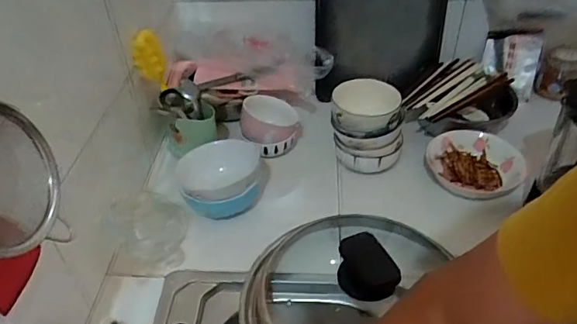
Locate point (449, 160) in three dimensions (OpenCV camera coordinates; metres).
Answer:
(0.305, -0.004, 0.911)

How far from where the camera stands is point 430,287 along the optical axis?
0.401 m

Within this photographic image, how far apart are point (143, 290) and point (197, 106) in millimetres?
363

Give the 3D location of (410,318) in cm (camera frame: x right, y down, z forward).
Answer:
(10.0, 12.9, 39.5)

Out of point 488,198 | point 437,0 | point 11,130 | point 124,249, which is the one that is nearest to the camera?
point 11,130

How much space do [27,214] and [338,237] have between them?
1.649ft

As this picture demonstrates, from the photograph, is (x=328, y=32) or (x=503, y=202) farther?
(x=328, y=32)

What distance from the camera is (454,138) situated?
0.927 metres

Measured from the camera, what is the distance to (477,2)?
104.6 centimetres

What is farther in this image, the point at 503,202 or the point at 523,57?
the point at 523,57

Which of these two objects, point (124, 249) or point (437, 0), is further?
point (437, 0)

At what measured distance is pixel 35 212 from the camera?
46.0cm

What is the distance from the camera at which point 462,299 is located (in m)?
0.382

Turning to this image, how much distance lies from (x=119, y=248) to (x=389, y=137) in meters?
0.480

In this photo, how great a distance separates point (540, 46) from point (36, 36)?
1043 millimetres

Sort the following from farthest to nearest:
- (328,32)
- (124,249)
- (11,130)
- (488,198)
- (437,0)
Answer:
(328,32), (437,0), (488,198), (124,249), (11,130)

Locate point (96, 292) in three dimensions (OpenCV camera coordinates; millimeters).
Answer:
(-295, 201, 740)

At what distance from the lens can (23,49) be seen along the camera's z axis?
0.895 metres

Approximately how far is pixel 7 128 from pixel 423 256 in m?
0.630

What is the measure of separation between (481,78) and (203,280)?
71.4cm

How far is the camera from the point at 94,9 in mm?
765

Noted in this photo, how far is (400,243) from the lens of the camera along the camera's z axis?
2.637ft

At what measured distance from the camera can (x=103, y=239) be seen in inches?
28.76
